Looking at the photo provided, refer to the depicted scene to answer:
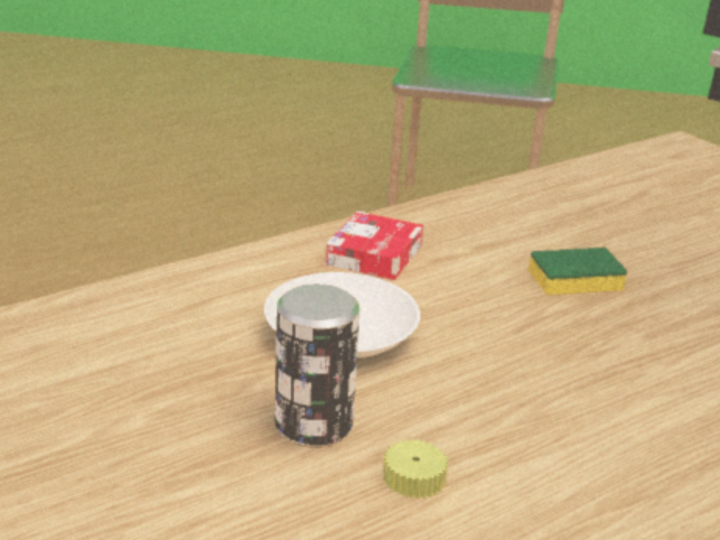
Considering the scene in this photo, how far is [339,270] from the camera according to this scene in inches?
44.07

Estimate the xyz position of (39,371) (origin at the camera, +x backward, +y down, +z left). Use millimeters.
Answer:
(-919, 92, 291)

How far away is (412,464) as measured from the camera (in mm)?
806

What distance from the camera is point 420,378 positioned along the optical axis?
3.098 feet

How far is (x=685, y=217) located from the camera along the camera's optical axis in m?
1.283

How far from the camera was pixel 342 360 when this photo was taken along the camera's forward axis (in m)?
0.810

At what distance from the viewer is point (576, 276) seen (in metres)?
1.088

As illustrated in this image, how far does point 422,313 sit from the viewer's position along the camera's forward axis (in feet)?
3.436

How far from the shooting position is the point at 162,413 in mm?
875

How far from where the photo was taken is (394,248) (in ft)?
3.646

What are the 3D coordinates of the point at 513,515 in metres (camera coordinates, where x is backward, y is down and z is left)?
(-0.790, 0.186, -0.116)
